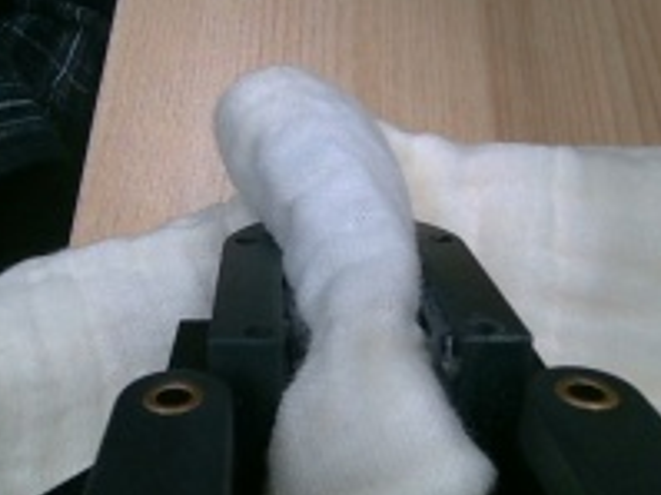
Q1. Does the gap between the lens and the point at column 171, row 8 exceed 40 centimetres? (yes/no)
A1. No

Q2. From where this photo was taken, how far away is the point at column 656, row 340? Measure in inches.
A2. The point at column 656, row 340 sits about 4.7 inches away.

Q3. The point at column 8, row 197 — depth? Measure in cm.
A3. 19.8 centimetres or so.

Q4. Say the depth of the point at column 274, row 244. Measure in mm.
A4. Its depth is about 95 millimetres.

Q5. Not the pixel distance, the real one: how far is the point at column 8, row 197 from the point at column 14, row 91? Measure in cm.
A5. 3.0 centimetres

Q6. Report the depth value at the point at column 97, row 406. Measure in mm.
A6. Estimated at 95 millimetres.

